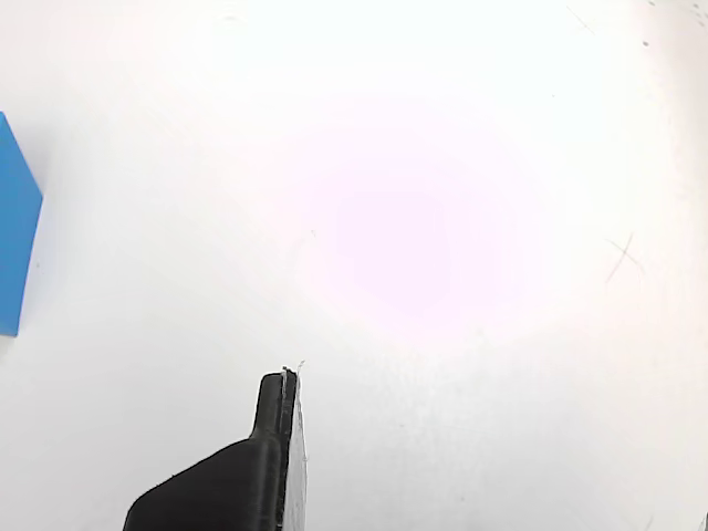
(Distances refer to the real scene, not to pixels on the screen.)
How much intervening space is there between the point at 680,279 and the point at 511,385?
0.300 ft

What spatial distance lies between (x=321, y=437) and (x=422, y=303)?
0.061m

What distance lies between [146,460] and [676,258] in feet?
0.731

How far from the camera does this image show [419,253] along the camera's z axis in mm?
281

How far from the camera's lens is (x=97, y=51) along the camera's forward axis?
0.974 ft

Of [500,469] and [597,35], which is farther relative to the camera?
[597,35]

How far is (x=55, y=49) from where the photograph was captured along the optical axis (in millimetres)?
295

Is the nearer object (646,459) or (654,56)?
(646,459)

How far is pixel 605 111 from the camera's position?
1.056 feet

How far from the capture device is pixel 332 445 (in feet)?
0.817

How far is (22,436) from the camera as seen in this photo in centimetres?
23.2

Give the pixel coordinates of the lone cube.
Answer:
[17, 227]

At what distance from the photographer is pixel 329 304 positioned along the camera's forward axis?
0.881 ft

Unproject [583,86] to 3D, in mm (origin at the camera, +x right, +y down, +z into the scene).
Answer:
(95, -82, 325)

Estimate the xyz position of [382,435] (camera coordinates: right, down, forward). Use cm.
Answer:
(0.3, 5.6, 25.3)

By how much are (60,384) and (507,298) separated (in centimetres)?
16.5

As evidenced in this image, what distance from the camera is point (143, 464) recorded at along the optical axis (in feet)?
0.776
